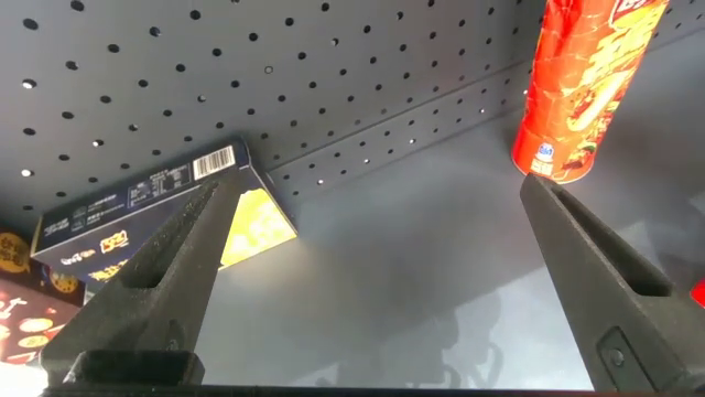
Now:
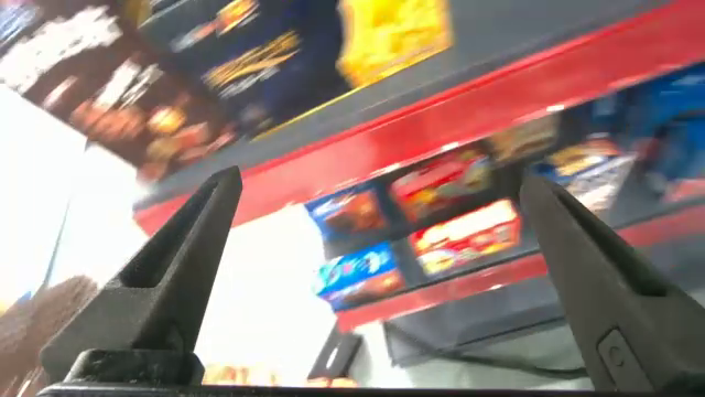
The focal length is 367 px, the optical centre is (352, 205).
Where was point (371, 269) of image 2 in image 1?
out of view
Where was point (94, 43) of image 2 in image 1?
out of view
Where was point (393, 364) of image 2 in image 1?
out of view
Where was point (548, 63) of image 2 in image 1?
out of view
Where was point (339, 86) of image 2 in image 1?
out of view
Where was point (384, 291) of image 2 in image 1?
out of view
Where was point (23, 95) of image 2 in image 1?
out of view
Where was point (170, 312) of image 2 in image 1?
on the gripper
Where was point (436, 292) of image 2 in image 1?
out of view
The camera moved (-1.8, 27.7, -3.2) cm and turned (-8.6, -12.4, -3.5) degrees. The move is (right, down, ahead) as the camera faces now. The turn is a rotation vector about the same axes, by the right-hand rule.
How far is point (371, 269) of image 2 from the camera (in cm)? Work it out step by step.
Match in image 1: out of view, so can't triangulate
Depth by eye ≈ 53.3 cm
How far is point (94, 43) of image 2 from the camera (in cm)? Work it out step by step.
Match in image 1: out of view, so can't triangulate
Depth by eye ≈ 19.8 cm
